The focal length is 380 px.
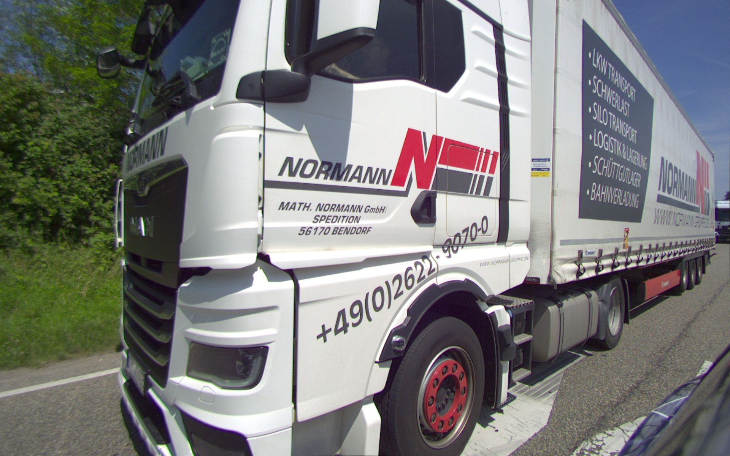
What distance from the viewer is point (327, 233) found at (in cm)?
198

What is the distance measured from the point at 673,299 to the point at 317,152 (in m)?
8.94

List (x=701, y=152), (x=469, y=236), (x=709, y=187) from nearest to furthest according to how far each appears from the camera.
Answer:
1. (x=469, y=236)
2. (x=701, y=152)
3. (x=709, y=187)

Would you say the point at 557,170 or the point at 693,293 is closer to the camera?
the point at 557,170

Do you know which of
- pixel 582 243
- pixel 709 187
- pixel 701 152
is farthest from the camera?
pixel 709 187

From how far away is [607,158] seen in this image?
12.9 ft

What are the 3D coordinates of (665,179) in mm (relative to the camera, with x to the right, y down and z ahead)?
(4807, -668, 5950)

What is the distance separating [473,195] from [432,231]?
0.64 metres

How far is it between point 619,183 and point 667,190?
2654 mm

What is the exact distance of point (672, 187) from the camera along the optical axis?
253 inches

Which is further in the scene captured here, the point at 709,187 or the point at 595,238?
the point at 709,187

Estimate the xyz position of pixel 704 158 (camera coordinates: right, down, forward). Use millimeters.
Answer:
(8823, -1612, 9675)

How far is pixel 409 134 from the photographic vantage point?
1.84m

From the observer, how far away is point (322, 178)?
2.00 m

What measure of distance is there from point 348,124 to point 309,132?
7.9 inches

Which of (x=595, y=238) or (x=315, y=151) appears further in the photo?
(x=595, y=238)

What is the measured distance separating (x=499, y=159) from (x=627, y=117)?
9.32ft

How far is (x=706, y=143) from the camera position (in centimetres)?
1003

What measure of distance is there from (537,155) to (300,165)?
7.31 feet

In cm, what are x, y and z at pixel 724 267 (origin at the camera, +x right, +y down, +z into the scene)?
(1323, 154, 1372)

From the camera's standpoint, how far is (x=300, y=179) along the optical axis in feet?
6.25

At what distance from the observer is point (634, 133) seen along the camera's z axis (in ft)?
15.3

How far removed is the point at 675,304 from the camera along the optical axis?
7187 mm
